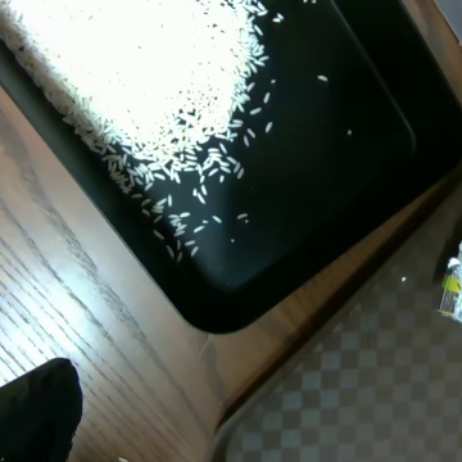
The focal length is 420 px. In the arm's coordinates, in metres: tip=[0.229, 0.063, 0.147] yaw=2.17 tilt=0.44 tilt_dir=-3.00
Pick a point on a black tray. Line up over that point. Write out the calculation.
Black tray: at (280, 257)
Spot straight below the gripper: (215, 271)
Error right in the image ≈ 0.039 m
Error up in the image ≈ 0.008 m
Image right, in the arm's axes = (cos(yaw), sin(yaw)) = (cos(2.17), sin(2.17)) = (-0.564, 0.826)
Image up, in the arm's axes = (-sin(yaw), cos(yaw)) = (-0.826, -0.564)
Move = error right · image right + error up · image up = 0.039 · (-0.564, 0.826) + 0.008 · (-0.826, -0.564) = (-0.029, 0.028) m
New position = tip + move = (0.229, 0.063) + (-0.029, 0.028) = (0.200, 0.091) m
Length of the move = √((-0.029)² + 0.028²) = 0.040 m
Lined up to begin with (within 0.02 m)? 0.040 ≥ 0.02, so no
